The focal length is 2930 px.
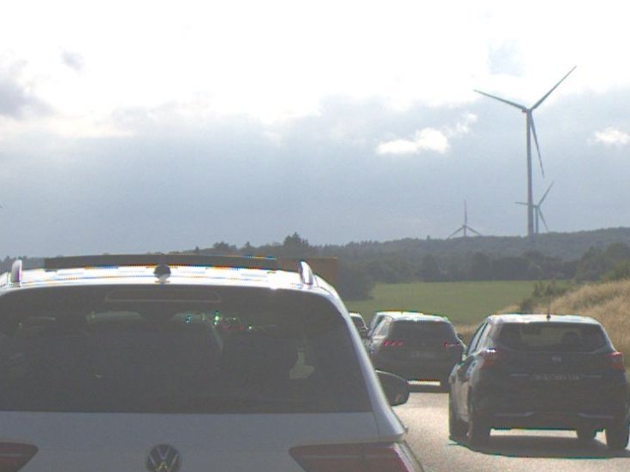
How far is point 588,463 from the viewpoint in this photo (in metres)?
28.5

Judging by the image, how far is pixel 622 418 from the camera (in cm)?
3121

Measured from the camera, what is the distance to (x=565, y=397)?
31.1 metres

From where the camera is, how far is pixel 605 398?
1232 inches

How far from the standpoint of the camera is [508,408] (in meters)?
31.4

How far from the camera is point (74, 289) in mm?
9397

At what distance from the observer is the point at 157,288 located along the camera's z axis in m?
9.33
